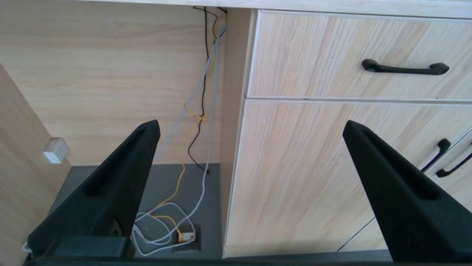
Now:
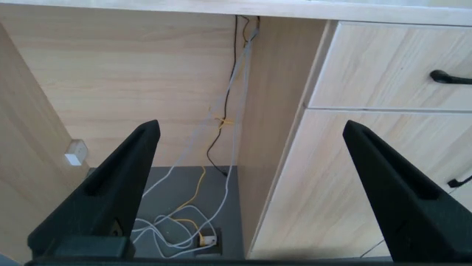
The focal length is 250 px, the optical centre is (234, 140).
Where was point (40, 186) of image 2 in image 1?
[16, 184]
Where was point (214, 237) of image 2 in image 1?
[192, 233]
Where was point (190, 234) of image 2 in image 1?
[169, 230]
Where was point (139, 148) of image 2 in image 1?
on the gripper
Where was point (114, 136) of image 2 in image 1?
[94, 134]
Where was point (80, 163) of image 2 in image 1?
[59, 161]
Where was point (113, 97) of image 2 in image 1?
[90, 95]
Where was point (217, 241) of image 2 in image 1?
[196, 238]
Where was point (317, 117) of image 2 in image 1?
[259, 107]
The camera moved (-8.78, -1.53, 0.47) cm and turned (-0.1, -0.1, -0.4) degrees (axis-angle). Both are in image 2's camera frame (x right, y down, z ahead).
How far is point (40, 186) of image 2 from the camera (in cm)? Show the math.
Match in image 1: (16, 184)
Lens distortion: small
Without the rotation = (16, 184) rotated by (0.1, 0.1, 0.4) degrees = (17, 182)
Shift in x = 17 − 40 = -23 px
Pixels from centre = 17 − 234 = -217 px
Depth = (focal length × move right − pixels from centre × move ahead) / shift = (250 × (-8.78) − (-217) × 0.47) / (-23) = (-2195 − (-101.99)) / (-23) = -2093.01 / (-23) = 91.0 cm
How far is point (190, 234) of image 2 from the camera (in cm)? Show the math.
Match in image 1: (169, 230)
Lens distortion: small
Without the rotation = (169, 230) rotated by (0.1, 0.1, 0.4) degrees = (169, 229)
Shift in x = 169 − 190 = -21 px
Pixels from centre = 169 − 234 = -65 px
Depth = (focal length × move right − pixels from centre × move ahead) / shift = (250 × (-8.78) − (-65) × 0.47) / (-21) = (-2195 − (-30.55)) / (-21) = -2164.45 / (-21) = 103.1 cm
